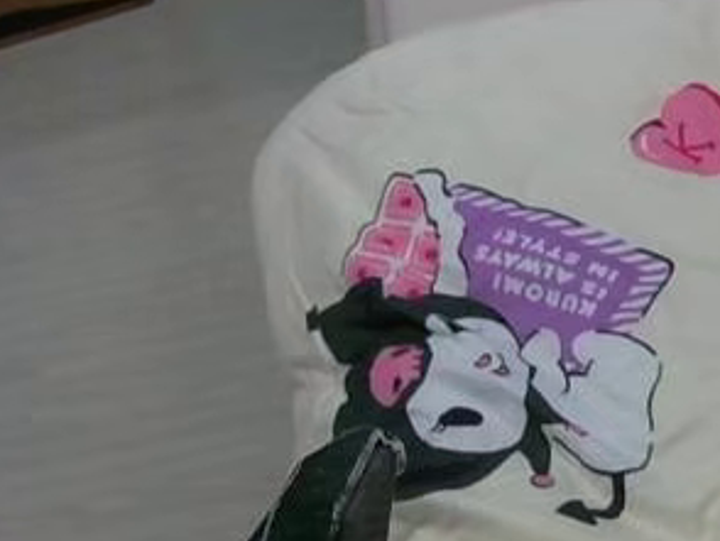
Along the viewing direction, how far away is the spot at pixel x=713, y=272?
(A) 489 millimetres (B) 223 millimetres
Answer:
A
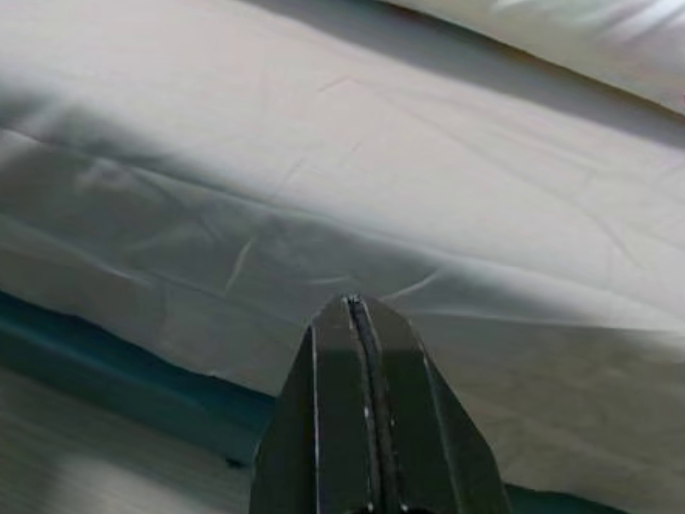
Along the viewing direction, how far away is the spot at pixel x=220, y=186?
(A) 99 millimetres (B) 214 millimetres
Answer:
B
